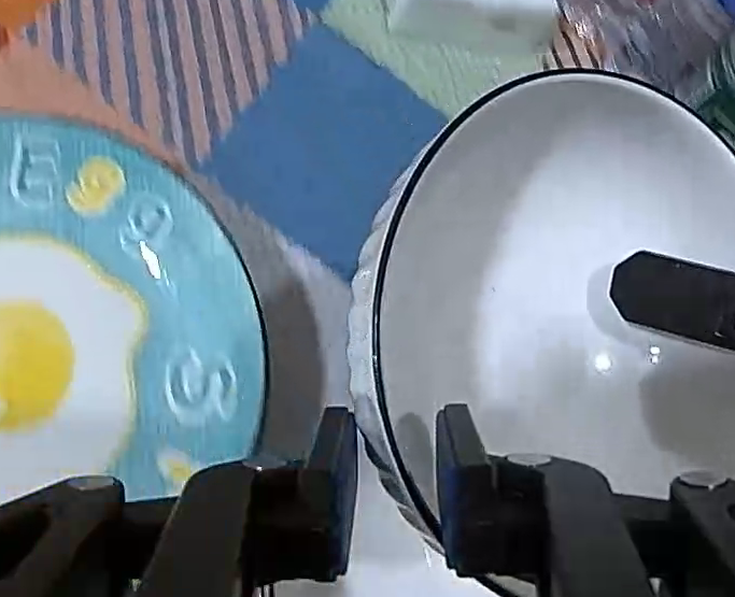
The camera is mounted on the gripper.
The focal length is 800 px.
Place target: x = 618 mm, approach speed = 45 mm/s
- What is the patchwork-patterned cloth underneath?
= The plate and the bowl
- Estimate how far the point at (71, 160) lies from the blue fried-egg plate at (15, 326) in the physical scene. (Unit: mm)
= 76
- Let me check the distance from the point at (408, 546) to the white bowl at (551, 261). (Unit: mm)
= 203
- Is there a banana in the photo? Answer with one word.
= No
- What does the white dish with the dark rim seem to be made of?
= It seems to be made of glazed ceramic.
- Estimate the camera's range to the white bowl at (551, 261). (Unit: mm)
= 202
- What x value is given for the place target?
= The place target's x value is 618 mm.
